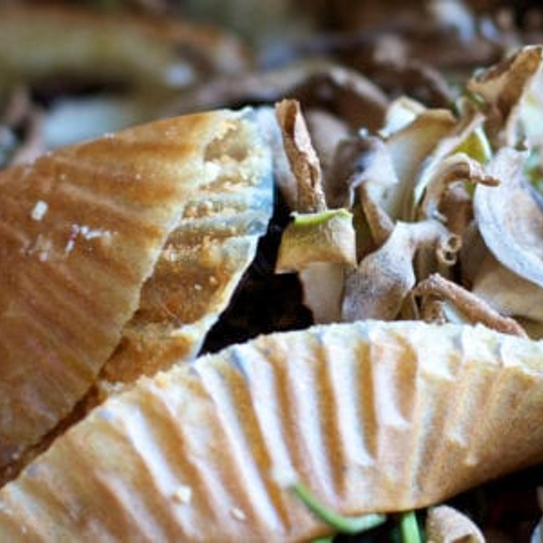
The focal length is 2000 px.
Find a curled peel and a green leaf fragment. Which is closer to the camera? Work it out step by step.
Curled peel: pixel (537, 243), depth: about 39.2 cm
Green leaf fragment: pixel (334, 516), depth: about 34.4 cm
Depths: 34.4 < 39.2
Answer: green leaf fragment
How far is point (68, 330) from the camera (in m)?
0.372
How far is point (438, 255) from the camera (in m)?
0.381
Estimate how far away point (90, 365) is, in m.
0.370
